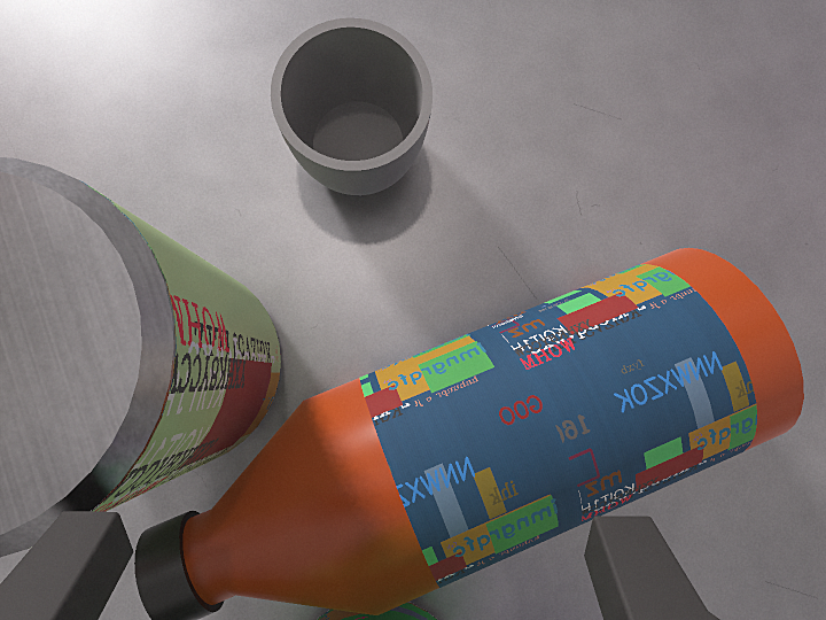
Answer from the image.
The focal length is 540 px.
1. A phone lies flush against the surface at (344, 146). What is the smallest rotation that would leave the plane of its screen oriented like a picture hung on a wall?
90 deg
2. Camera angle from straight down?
8 deg
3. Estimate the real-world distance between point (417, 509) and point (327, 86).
152 mm
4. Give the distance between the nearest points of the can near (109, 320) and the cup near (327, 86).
44 mm
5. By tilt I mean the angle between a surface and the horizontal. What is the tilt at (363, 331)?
0 deg
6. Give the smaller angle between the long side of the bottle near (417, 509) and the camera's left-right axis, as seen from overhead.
22 deg
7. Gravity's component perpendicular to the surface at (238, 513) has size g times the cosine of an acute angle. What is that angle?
43 deg
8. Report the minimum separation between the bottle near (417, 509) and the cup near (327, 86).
59 mm
